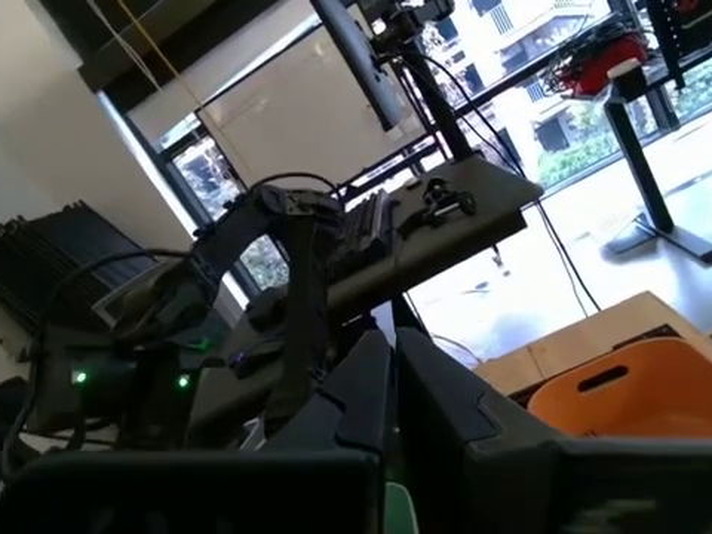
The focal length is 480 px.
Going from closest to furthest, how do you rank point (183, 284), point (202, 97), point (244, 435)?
1. point (183, 284)
2. point (244, 435)
3. point (202, 97)

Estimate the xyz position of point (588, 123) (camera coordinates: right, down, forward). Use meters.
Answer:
(1.483, -0.915, 3.095)

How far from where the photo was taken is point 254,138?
9.734 feet

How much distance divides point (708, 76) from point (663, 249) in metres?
1.451

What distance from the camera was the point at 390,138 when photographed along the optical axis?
2.995m

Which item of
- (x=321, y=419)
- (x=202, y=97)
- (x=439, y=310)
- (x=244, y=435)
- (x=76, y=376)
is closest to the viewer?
(x=321, y=419)

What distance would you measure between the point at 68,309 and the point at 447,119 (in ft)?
8.036

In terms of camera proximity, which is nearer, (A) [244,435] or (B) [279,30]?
(A) [244,435]

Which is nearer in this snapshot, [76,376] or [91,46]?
[76,376]

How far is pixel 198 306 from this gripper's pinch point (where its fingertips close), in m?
0.353

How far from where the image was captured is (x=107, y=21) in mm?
2997

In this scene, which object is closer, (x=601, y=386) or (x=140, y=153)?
(x=601, y=386)

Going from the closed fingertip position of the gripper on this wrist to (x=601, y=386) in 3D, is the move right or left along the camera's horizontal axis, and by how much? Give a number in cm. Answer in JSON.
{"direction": "right", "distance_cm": 21.8}

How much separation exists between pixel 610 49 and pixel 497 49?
4.025ft

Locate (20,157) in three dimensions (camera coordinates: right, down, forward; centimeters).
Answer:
(-228.0, -73.9, 318.1)

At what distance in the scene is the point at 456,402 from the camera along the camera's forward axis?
70 mm

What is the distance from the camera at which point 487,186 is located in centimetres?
90.3

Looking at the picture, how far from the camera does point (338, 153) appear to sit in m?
3.007

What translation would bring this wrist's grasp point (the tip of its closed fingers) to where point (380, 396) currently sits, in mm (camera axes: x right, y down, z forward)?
(-4, 1, -38)

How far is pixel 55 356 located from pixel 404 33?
2.798 ft

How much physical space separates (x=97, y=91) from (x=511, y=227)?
10.795 ft

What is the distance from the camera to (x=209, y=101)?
2.931 metres

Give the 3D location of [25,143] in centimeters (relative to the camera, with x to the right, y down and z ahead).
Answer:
(-222.6, -83.5, 316.3)

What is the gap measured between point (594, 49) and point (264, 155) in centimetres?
185.3

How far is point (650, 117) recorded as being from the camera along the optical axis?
310.7 cm

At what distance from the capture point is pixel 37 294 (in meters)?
2.628

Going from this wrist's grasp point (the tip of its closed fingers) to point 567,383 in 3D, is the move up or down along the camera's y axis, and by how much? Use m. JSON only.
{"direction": "down", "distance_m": 0.089}
